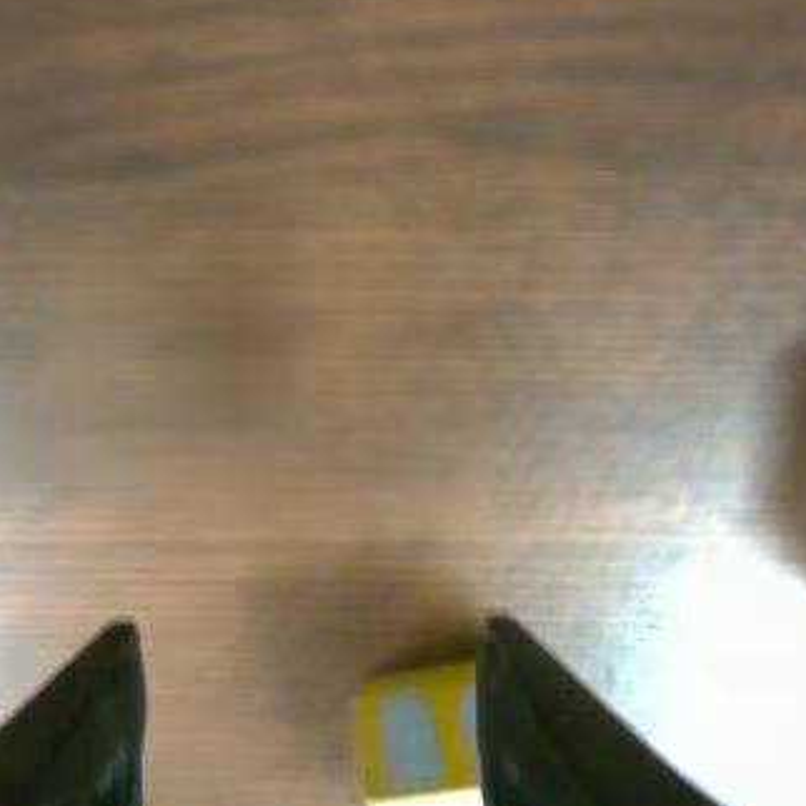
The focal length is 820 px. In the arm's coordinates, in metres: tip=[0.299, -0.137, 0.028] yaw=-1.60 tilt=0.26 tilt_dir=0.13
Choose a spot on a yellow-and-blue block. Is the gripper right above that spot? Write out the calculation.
Yellow-and-blue block: pixel (419, 737)
Where the gripper would land: (321, 535)
Gap right in the picture ≈ 0.016 m
Gap up in the picture ≈ -0.027 m
Picture right, in the arm's axes = (cos(yaw), sin(yaw)) = (cos(-1.60), sin(-1.60)) = (-0.029, -1.000)
Picture up, in the arm's axes = (-sin(yaw), cos(yaw)) = (1.000, -0.029)
Move = gap right × picture right + gap up × picture up = 0.016 × (-0.029, -1.000) + (-0.027) × (1.000, -0.029) = (-0.027, -0.015) m
Goal = tip + move = (0.299, -0.137) + (-0.027, -0.015) = (0.272, -0.152) m
Distance to move = √((-0.027)² + (-0.015)²) = 0.031 m
Lined up (within 0.02 m)? 0.031 ≥ 0.02, so no
